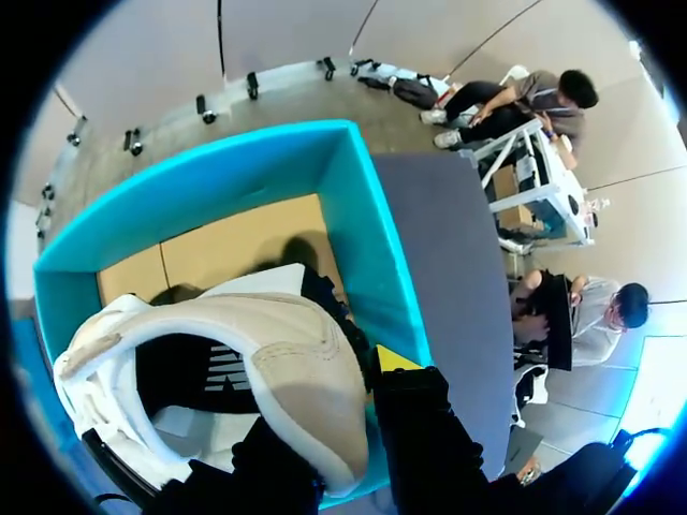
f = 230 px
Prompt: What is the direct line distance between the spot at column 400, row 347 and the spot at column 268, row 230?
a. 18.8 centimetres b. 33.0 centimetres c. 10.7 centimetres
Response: a

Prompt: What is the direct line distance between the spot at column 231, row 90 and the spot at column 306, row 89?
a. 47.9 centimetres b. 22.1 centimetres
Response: a

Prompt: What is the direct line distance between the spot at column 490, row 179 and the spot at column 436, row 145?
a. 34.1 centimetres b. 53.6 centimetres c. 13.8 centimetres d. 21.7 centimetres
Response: b

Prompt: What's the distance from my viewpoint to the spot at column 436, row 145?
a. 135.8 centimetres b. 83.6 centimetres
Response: a

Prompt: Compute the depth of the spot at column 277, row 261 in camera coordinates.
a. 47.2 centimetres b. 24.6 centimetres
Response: b

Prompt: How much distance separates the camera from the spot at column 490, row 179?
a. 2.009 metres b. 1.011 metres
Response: b

